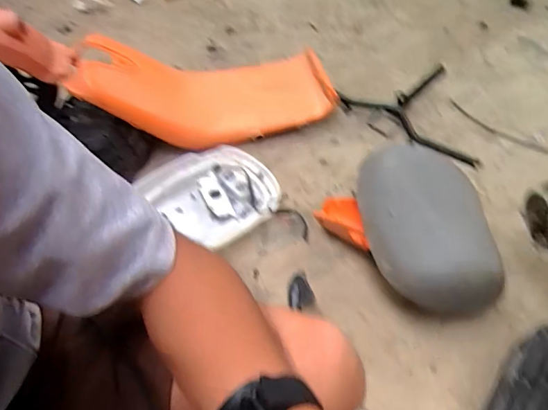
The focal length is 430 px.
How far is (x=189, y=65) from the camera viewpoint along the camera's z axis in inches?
54.34

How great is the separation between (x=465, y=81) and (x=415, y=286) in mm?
821

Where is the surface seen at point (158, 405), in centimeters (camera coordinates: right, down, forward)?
(-9.1, 15.8, 34.2)

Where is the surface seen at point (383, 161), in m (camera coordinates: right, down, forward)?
(0.225, -0.091, 0.893)

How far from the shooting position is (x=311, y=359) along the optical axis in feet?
1.098

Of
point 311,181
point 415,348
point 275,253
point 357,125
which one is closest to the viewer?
point 415,348

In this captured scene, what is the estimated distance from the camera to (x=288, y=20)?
4.825 ft

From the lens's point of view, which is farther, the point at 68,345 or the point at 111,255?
the point at 68,345

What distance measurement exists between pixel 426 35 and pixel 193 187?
918 mm

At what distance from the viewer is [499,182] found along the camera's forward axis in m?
1.036

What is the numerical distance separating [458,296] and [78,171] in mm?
682

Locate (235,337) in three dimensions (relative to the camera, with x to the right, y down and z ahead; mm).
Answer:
(-26, 91, 297)

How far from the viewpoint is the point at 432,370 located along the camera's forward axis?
786mm

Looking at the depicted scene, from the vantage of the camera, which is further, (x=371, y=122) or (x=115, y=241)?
(x=371, y=122)

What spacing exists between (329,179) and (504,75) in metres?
0.681

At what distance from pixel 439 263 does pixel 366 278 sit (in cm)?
17.7

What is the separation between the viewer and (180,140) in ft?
3.424

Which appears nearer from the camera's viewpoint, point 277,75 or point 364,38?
point 277,75

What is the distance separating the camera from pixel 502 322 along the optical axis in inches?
32.13

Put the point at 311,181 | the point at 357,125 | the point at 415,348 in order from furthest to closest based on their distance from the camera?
the point at 357,125, the point at 311,181, the point at 415,348

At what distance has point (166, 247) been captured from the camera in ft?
1.070

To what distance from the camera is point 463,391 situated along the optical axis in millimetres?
760

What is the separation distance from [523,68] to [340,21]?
0.577 metres
